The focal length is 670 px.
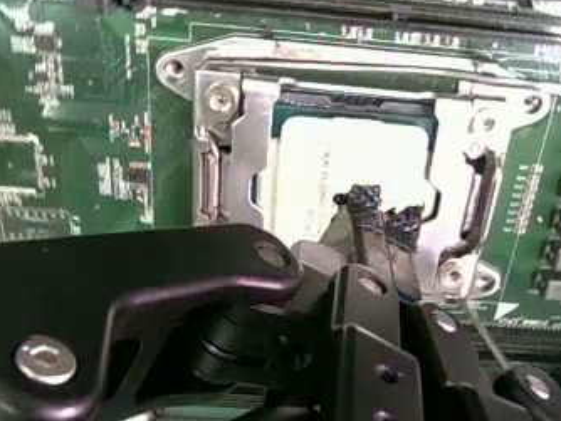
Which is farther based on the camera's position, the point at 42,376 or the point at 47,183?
the point at 47,183

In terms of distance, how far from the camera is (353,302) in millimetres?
112

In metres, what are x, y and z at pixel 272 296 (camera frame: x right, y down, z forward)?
(-0.001, 0.014, 0.111)

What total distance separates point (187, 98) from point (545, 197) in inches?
4.06

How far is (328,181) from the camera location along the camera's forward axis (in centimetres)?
18.1

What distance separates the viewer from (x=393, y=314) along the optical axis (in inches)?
4.55

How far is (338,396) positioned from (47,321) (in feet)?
0.118

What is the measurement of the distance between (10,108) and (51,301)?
0.386 feet

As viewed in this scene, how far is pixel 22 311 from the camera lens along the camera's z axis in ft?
0.251

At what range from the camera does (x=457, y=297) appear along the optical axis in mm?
201

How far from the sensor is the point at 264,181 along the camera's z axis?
18.2cm

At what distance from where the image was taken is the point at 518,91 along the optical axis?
17.5 cm

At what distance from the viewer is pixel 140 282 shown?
91mm

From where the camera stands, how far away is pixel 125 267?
93 mm

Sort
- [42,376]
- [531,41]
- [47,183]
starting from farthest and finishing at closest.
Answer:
[47,183], [531,41], [42,376]

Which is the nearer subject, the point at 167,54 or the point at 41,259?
the point at 41,259

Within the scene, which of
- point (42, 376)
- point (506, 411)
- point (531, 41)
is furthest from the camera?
point (531, 41)

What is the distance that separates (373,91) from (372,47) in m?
0.011

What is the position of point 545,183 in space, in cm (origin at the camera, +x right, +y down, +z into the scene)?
(7.5, -0.8, 18.7)

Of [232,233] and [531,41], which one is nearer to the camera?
[232,233]

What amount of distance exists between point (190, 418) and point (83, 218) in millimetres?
77

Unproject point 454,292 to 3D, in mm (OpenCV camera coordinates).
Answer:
(53, 25, 199)

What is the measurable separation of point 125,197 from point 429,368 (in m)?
0.113
